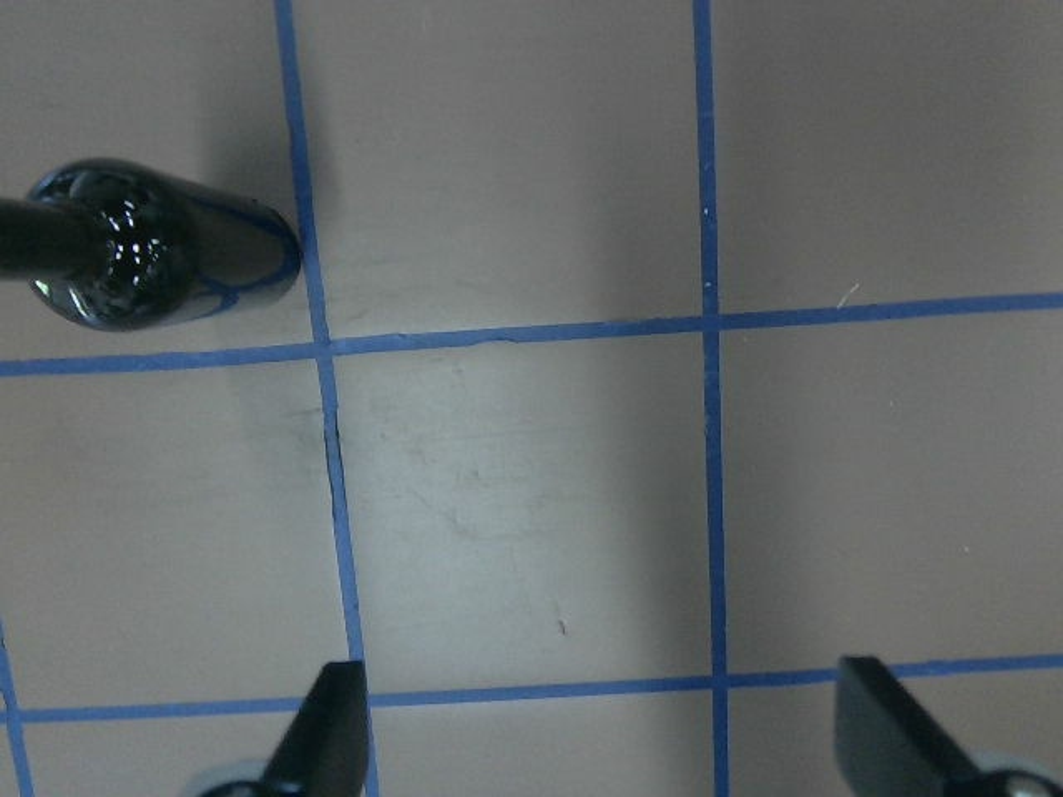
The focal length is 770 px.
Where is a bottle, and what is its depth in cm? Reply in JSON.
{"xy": [123, 244], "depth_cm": 30.0}
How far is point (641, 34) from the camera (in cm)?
44.1
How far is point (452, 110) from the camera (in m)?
0.449
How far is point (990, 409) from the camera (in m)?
0.480
